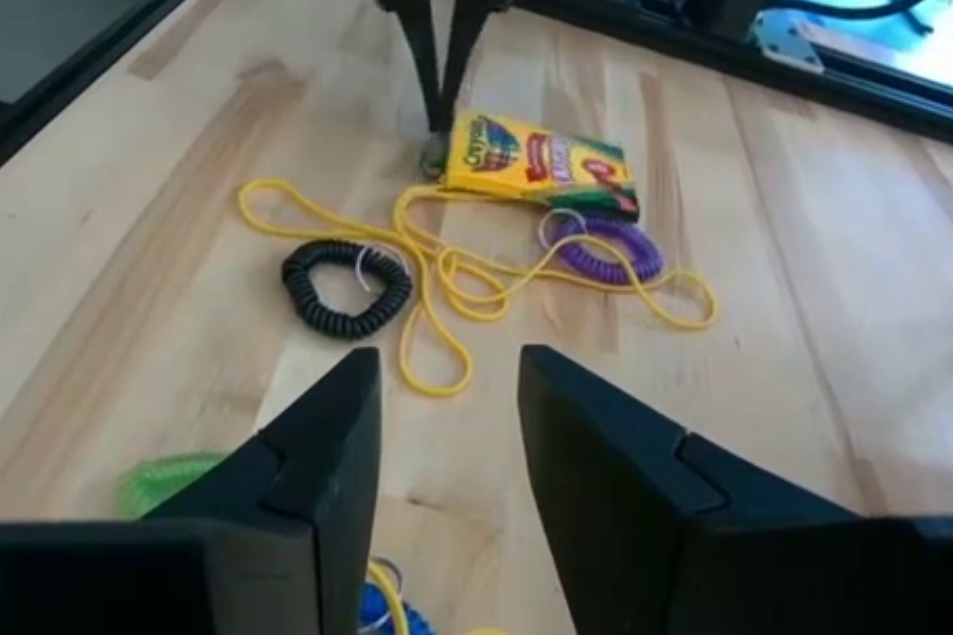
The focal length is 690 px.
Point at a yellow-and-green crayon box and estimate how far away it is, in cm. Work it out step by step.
Location: (521, 161)
Edge pixels: (451, 148), (632, 180)
Size in the image = √((632 - 451)² + (180 - 148)²) = 184 px
Real size ≈ 10.0 cm
Depth = focal length · real size / size in the image = 690 · 10.0 / 184 = 37.5 cm
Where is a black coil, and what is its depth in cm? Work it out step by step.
Location: (335, 324)
Edge pixels: (287, 260), (395, 315)
Size in the image = √((395 - 287)² + (315 - 260)²) = 121 px
Real size ≈ 4.9 cm
Depth = focal length · real size / size in the image = 690 · 4.9 / 121 = 27.9 cm
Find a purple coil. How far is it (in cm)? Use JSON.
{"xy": [615, 230], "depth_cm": 34.7}
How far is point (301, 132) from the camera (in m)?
0.350
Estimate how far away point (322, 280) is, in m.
0.283
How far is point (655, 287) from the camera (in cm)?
32.7
